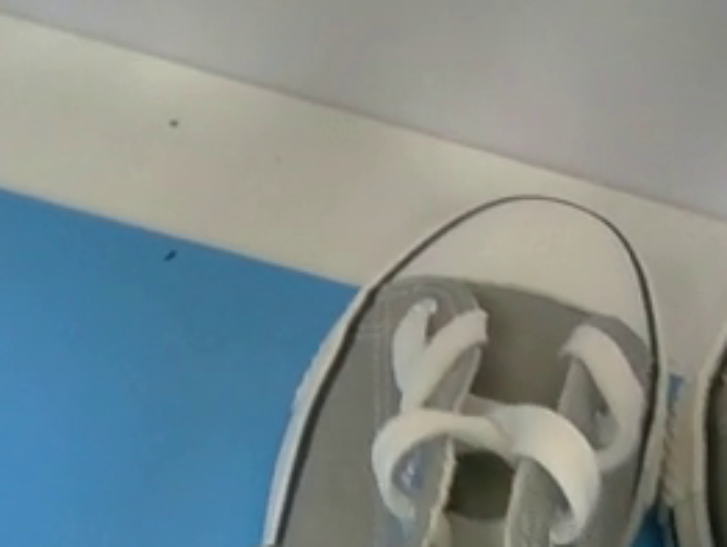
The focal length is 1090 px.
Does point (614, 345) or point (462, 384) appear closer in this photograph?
point (462, 384)

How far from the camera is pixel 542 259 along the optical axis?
0.283 metres

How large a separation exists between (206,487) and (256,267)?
0.085 m

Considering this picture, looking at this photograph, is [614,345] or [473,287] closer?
[614,345]

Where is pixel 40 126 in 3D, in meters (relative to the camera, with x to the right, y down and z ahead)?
(-0.108, -0.048, 0.387)

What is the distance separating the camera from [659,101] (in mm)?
391

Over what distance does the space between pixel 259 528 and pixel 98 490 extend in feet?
0.131

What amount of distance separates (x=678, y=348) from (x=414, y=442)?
0.184 m

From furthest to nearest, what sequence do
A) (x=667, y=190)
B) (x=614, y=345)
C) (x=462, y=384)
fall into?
1. (x=667, y=190)
2. (x=614, y=345)
3. (x=462, y=384)

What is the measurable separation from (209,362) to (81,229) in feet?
0.211

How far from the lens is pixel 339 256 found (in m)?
0.359

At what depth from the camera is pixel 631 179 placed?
41.2 centimetres

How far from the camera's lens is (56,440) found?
274 mm

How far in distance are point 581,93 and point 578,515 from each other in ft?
0.811

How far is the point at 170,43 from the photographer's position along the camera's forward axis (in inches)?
16.80

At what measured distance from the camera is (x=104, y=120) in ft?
1.300

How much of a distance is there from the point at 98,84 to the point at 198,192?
0.069 metres

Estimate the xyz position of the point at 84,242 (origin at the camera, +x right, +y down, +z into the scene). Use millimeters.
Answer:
(-81, -8, 331)

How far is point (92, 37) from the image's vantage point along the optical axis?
0.433m

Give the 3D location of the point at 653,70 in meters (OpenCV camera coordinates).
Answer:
(0.102, -0.070, 0.385)

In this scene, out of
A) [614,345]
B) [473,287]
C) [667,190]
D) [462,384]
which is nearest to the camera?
[462,384]

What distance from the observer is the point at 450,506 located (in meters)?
0.186
